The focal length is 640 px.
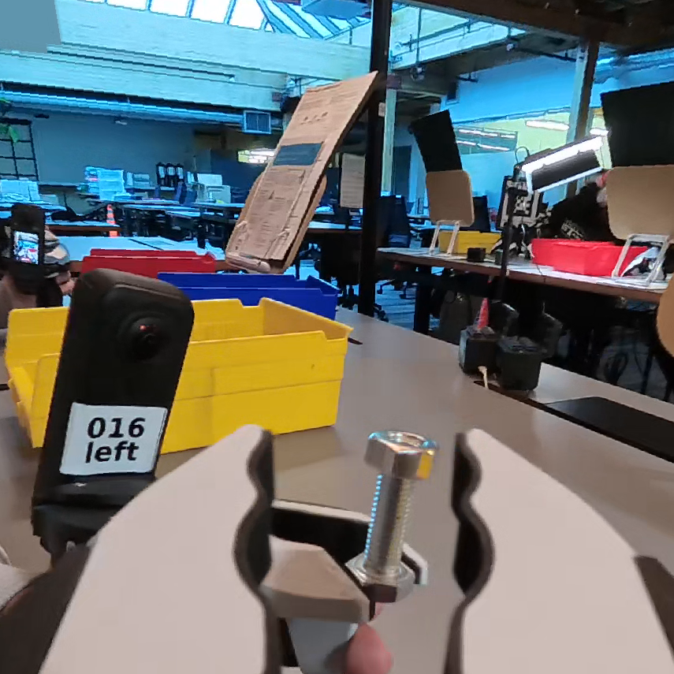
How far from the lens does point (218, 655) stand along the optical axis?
7.1cm

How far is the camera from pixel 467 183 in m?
2.959

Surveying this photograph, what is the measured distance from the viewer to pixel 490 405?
29.88 inches

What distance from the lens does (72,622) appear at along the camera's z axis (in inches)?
2.99

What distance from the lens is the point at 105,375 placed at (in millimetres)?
253

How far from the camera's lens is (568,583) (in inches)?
3.23

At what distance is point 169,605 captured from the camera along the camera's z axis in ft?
0.259

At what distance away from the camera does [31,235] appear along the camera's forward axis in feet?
3.421

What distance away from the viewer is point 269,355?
593mm
